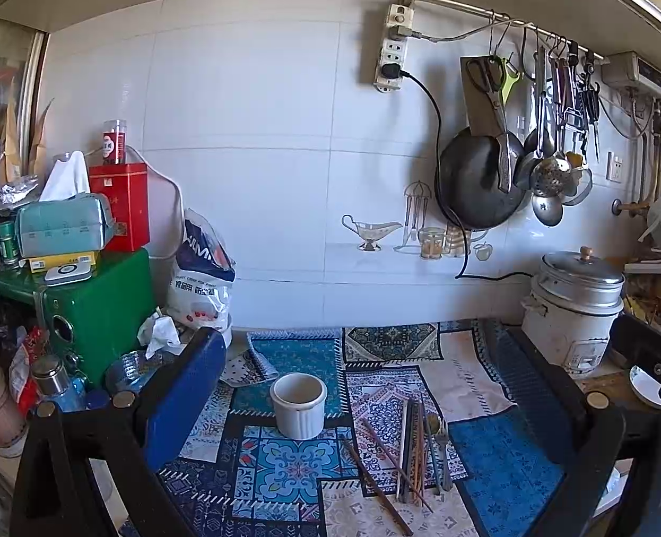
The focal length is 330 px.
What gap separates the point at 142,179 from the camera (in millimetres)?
637

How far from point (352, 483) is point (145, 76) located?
91.4 centimetres

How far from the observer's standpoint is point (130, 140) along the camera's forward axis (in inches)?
24.64

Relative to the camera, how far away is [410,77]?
22.29 inches

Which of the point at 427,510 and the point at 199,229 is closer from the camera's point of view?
the point at 427,510

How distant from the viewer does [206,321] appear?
642 mm

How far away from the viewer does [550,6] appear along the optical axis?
0.383 meters

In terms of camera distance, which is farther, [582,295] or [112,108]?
[112,108]

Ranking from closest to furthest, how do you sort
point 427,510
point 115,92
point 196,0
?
point 427,510, point 196,0, point 115,92

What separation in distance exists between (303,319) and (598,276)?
69.5cm

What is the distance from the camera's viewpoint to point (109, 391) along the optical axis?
0.451 meters

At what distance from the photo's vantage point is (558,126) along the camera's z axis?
0.541 m

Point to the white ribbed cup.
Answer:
[299, 403]

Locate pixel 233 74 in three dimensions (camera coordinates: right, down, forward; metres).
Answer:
(-0.220, -0.408, 0.590)

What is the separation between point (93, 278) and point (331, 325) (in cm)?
54.7

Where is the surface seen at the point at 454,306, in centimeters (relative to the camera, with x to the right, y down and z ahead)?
(31.5, 10.3, 78.8)

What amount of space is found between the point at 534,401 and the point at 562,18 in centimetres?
79.4

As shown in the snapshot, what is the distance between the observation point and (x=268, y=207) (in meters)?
0.693

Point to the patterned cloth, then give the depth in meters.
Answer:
(509, 469), 0.417 meters
